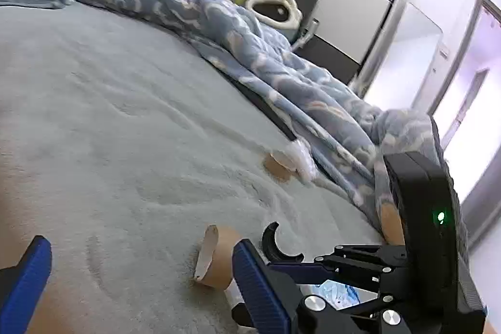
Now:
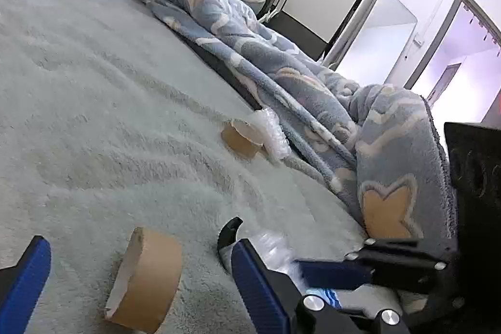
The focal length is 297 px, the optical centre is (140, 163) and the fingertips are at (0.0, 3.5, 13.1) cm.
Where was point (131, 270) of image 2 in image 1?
[212, 250]
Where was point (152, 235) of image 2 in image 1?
[223, 228]
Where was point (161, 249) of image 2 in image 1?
[229, 237]
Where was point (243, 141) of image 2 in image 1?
[280, 168]
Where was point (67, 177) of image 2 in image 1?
[158, 196]
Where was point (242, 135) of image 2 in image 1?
[279, 163]
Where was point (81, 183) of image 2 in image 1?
[168, 200]
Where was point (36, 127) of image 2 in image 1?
[131, 161]
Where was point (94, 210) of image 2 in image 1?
[179, 217]
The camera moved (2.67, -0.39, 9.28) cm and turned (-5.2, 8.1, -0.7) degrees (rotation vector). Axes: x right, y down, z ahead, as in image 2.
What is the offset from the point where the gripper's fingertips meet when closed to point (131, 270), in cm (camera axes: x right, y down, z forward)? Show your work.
In image 1: (212, 250)
Lens distortion: small
With the camera's turn undone = (212, 250) rotated by (5.2, -8.1, 0.7) degrees = (167, 220)
Shift in y = 220 - 270 = -50 px
Pixels from centre = 220 - 163 = 57 px
Depth = (focal length * move down - pixels from centre * move ahead) / shift = (297 * (-0.39) - 57 * 9.28) / (-50) = (-115.83 - 528.96) / (-50) = -644.79 / (-50) = 12.9 cm
Right of the camera: about -0.4 cm
Down from the camera: about 4.9 cm
Offset = (right, down, depth) - fingertips = (-0.4, 4.9, 12.9) - (0.0, 3.5, 13.1) = (-0.4, 1.4, -0.2) cm
Between the fingers? maybe
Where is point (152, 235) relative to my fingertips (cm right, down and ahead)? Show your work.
In image 1: (223, 228)
Lens distortion: too large to triangulate
Estimated depth: about 14.1 cm
Right of the camera = (x - centre x) * depth / focal length = (152 - 140) * 14.1 / 297 = 0.6 cm
Down from the camera = (y - centre y) * depth / focal length = (235 - 163) * 14.1 / 297 = 3.4 cm
Offset = (right, down, depth) - fingertips = (0.6, 3.4, 14.1) - (0.0, 3.5, 13.1) = (0.6, -0.1, 1.0) cm
Between the fingers? maybe
